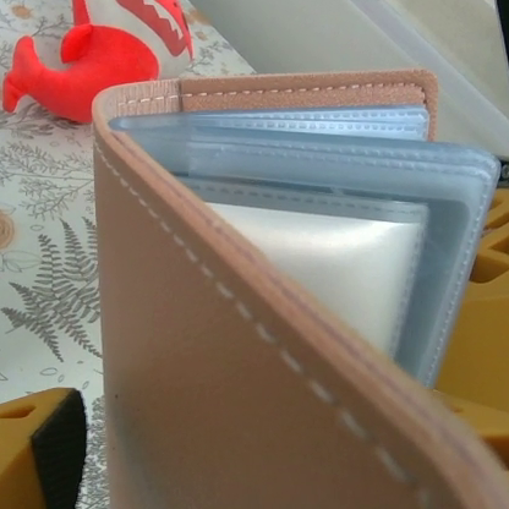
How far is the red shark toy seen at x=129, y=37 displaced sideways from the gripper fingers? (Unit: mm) Roughly 84 mm to the left for the red shark toy seen at x=129, y=37.
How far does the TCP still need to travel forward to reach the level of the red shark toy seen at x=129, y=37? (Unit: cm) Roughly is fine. 38 cm in the pointing direction.
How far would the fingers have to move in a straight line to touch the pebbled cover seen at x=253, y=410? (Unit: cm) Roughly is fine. The pebbled cover seen at x=253, y=410 is 4 cm away.
